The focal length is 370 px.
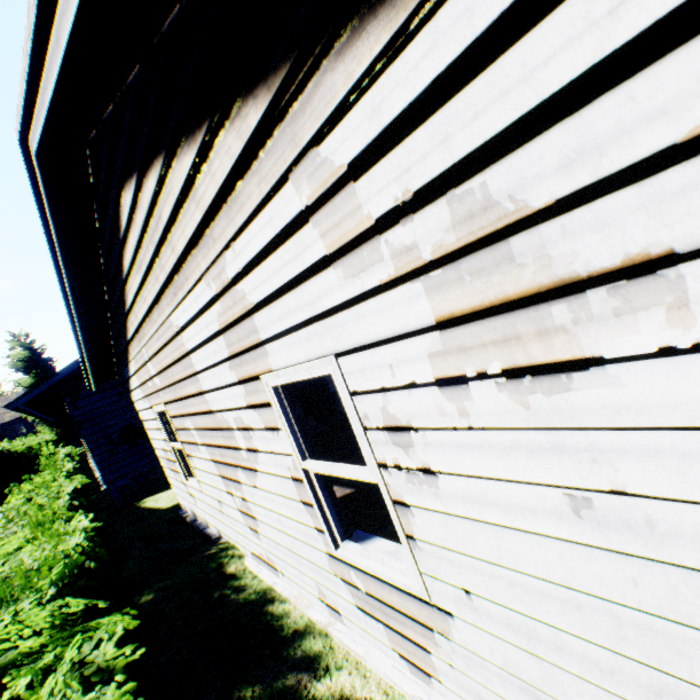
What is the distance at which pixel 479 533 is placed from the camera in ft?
5.56

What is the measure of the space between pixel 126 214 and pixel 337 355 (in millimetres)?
3450

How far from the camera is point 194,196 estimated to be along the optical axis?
2711 mm

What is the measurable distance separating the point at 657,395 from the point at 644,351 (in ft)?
0.44

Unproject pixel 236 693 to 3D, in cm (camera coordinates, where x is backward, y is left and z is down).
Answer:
(-304, 95, 289)

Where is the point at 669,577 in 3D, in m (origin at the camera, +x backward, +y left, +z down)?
(-1.14, -1.02, 0.73)

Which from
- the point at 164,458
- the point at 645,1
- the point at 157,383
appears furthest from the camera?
the point at 164,458

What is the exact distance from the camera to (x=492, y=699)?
206 centimetres

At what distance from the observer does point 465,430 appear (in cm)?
155

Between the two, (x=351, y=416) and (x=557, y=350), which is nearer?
(x=557, y=350)

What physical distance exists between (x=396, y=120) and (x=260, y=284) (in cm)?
139

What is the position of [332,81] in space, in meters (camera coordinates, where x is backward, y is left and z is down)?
(-1.47, 0.07, -1.06)

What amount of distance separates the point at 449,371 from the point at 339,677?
305cm

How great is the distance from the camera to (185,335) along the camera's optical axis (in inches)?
157

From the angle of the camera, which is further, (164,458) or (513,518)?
(164,458)

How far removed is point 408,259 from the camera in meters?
1.48

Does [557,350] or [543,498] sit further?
[543,498]

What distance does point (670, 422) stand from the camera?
101 centimetres

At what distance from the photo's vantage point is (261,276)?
2.38 m

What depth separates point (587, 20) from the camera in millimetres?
875

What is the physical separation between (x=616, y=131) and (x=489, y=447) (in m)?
1.11

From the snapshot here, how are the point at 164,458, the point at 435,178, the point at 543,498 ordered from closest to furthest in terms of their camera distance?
the point at 435,178 → the point at 543,498 → the point at 164,458

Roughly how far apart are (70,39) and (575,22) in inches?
97.6
